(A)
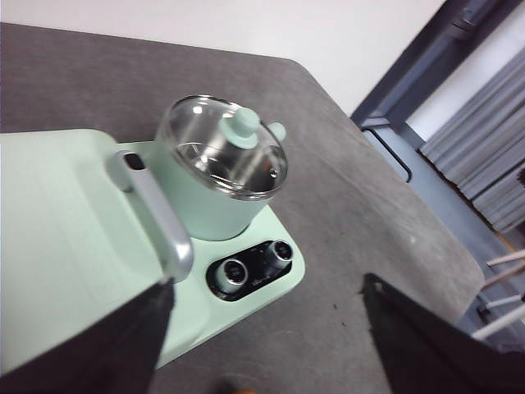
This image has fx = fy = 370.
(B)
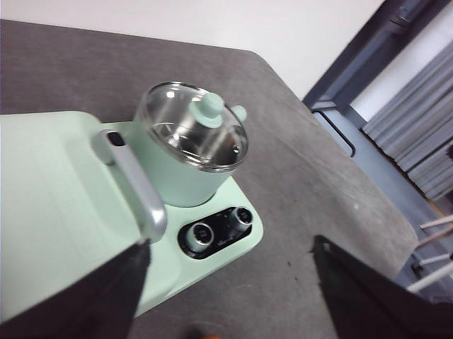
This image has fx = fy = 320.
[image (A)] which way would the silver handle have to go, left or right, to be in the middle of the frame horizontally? right
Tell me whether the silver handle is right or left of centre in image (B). left
